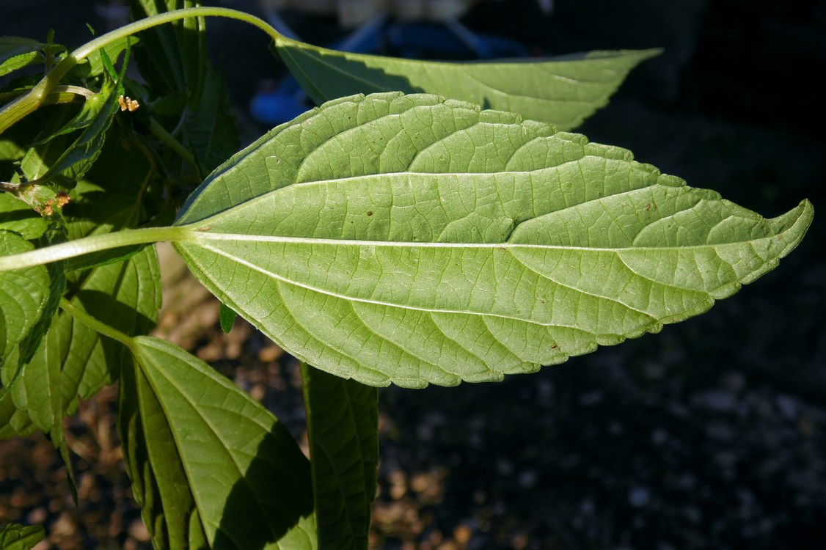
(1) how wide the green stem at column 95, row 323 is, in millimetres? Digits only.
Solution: 2
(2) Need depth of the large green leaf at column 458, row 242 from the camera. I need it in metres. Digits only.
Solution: 0.193
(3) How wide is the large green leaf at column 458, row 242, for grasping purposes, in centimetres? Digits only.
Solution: 4.5
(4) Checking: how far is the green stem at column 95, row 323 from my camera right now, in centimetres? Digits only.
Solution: 20.9
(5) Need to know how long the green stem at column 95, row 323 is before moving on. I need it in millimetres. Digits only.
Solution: 14
